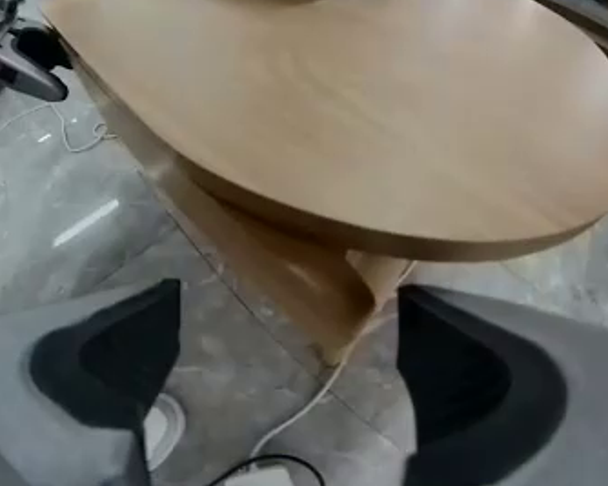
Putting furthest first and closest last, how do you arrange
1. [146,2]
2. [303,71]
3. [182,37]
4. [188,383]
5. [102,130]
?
[102,130]
[188,383]
[146,2]
[182,37]
[303,71]

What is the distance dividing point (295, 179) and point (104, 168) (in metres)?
0.81

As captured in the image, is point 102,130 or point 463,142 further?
point 102,130

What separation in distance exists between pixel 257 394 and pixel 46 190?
2.516 ft

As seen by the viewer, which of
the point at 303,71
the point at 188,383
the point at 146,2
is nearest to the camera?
the point at 303,71

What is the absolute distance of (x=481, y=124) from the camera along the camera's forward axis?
3.95 inches

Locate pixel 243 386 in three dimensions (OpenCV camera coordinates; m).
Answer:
(-0.096, 0.245, 0.463)

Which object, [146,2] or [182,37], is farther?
[146,2]

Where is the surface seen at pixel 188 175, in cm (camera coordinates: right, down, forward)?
(-4.4, -2.4, 9.6)

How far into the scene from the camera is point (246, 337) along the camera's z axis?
0.50 m

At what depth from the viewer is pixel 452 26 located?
0.15 m

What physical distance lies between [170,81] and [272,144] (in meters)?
0.07

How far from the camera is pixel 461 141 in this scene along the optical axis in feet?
0.31

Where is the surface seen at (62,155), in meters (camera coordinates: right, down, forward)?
(-0.770, -0.221, 0.664)

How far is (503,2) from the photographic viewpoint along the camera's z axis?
20.0 cm

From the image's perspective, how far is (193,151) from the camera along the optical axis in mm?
90

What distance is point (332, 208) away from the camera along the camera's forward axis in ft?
0.27

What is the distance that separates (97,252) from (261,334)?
404 millimetres

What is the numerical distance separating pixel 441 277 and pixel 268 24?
0.55 m

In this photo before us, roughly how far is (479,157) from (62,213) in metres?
0.84

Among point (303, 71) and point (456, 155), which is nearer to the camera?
point (456, 155)

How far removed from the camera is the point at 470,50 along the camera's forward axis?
13.3cm

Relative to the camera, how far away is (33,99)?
809 mm
